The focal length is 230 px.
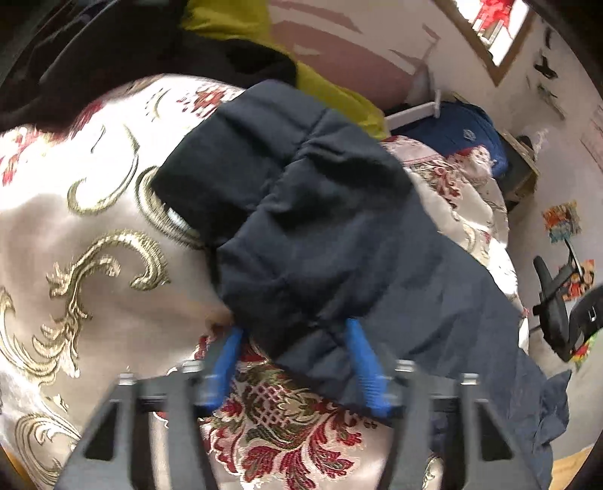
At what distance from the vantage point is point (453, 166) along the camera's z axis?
1.047ft

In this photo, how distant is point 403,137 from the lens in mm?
333

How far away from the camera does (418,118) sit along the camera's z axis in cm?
46.6

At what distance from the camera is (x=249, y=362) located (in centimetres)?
12.4

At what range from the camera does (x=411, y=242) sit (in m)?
0.13

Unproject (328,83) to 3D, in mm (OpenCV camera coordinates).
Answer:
(56, -330, 334)

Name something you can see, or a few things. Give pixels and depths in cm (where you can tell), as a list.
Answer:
- yellow-green blanket (338, 97): 35.6 cm
- floral cover (93, 233)

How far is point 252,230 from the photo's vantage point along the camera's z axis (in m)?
0.10

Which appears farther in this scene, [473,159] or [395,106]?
[395,106]

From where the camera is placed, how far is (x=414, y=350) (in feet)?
0.38

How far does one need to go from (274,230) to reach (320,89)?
36.0cm

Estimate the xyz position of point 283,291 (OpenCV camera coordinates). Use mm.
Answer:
(-7, 14, 106)

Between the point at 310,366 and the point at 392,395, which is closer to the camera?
the point at 392,395

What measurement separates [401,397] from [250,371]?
9.0 centimetres

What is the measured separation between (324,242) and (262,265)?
33mm

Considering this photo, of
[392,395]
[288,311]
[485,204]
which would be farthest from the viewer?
[485,204]

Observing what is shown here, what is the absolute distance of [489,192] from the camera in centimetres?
36.6

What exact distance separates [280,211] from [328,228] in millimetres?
26
